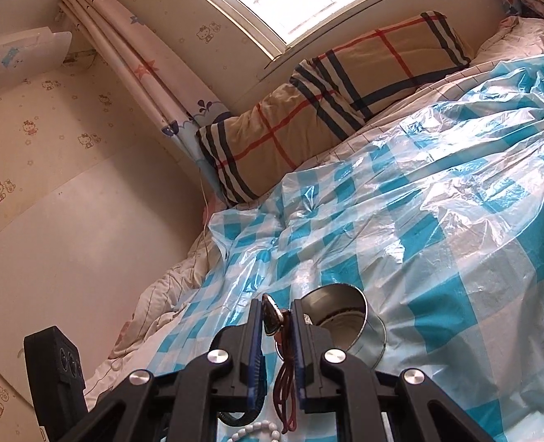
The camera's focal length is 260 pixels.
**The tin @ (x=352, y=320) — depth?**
The depth is 23.8 cm.

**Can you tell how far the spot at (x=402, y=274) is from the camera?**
It's roughly 22.8 cm from the lens.

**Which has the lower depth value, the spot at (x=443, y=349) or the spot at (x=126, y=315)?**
The nearer one is the spot at (x=443, y=349).

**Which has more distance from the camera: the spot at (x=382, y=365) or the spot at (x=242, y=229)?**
It would be the spot at (x=242, y=229).

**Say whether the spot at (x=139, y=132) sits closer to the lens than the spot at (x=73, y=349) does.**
No

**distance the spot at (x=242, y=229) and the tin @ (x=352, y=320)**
Around 64.0 cm.

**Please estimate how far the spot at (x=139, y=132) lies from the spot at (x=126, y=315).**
About 98.9 cm.

